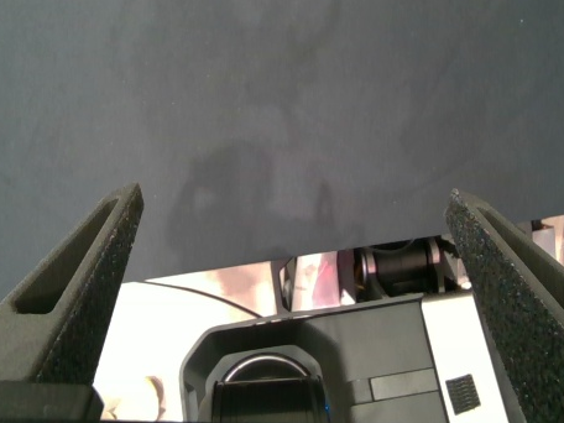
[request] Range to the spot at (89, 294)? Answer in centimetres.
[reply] 8.3 cm from the camera.
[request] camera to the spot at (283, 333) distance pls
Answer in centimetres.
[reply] The camera is 38.0 cm from the spot at (283, 333).
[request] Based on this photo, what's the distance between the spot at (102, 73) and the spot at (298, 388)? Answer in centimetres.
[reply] Looks like 25.4 cm.
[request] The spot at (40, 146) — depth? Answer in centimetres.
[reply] Depth: 28.5 cm.
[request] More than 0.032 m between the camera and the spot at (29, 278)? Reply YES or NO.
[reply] YES.
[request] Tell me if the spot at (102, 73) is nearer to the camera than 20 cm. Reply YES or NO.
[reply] NO.
